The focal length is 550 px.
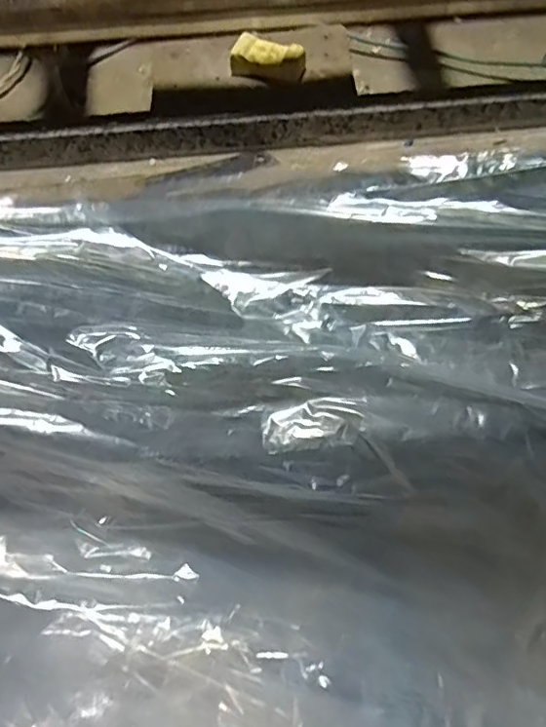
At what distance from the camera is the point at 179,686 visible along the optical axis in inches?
14.64

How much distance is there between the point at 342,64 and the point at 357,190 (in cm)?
14.2

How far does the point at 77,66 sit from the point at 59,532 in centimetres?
34.7

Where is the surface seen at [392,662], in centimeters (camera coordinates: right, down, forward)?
(8.3, 20.7, 38.3)

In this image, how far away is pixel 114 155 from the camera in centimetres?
39.6

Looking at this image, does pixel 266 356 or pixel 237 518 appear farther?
pixel 237 518

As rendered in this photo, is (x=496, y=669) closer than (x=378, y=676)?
No

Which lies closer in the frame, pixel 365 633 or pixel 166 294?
pixel 166 294

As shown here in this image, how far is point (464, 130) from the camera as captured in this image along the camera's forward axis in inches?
15.60

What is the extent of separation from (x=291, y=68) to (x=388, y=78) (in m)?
0.081

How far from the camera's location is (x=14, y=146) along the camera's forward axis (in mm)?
386

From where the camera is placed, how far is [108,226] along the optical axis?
34.2cm

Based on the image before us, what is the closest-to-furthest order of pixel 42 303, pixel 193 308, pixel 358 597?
pixel 42 303 < pixel 193 308 < pixel 358 597

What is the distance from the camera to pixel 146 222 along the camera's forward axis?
348 mm

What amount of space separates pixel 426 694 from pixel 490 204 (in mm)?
316

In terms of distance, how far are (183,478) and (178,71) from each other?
0.298m

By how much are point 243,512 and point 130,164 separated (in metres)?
0.256

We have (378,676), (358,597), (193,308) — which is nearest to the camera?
(193,308)

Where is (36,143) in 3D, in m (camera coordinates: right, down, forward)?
(-0.164, -0.153, 0.385)

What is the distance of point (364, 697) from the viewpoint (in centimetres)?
35.1

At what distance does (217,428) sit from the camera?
0.307 metres

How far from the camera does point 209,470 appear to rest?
0.975 feet

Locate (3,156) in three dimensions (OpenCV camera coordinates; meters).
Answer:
(-0.191, -0.146, 0.391)
